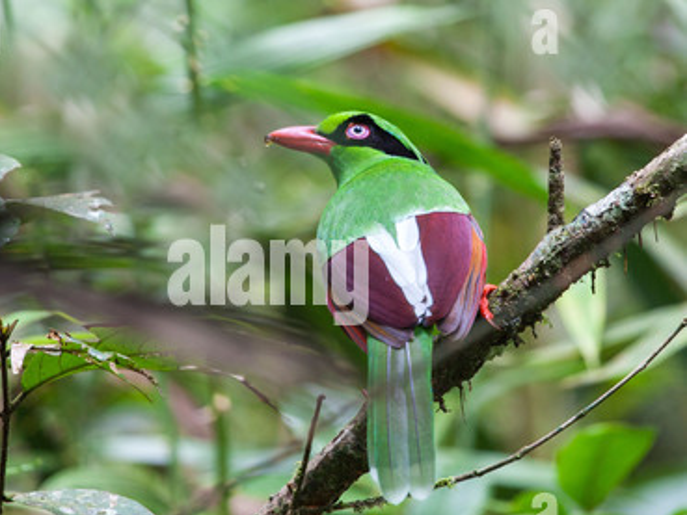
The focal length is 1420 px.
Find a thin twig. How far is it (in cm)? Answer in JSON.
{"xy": [296, 489], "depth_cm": 89.1}
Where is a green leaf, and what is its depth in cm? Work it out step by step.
Location: (395, 114)
Opposite edges: (220, 77), (544, 192)
Size in the image = sqrt((544 - 220)^2 + (192 - 77)^2) = 344 px
Real size: about 28.7 cm
Distance from the camera = focal length * real size / size in the image = 1420 * 28.7 / 344 = 118.5 cm
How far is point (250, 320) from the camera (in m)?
0.751
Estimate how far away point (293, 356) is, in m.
0.732
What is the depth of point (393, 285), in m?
0.845
